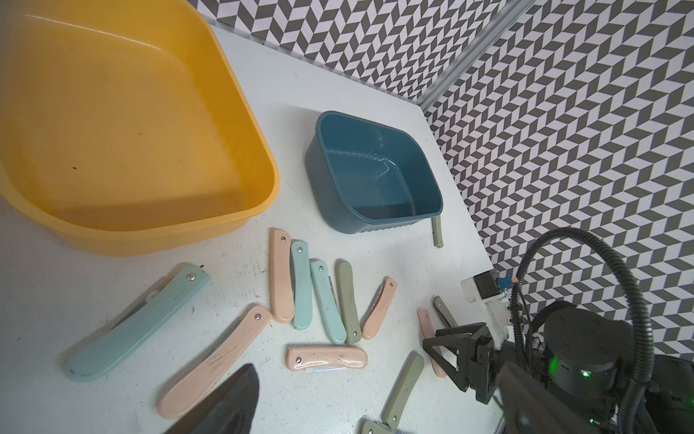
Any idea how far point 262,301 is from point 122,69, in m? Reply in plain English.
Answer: 0.263 m
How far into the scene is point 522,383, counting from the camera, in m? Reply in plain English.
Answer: Somewhere near 0.078 m.
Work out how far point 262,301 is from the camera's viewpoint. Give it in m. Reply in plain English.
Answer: Roughly 0.258 m.
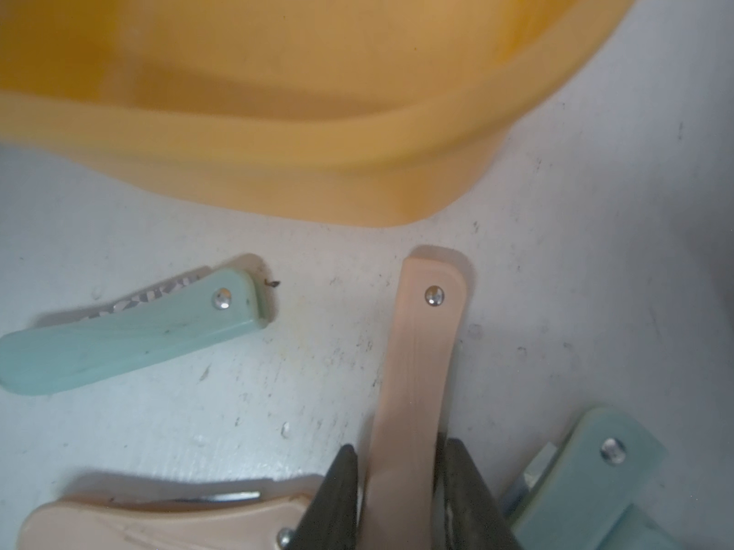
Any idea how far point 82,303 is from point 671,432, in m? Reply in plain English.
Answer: 0.199 m
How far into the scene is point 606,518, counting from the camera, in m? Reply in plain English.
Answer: Somewhere near 0.081 m.
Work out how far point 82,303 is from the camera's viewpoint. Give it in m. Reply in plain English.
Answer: Roughly 0.115 m.
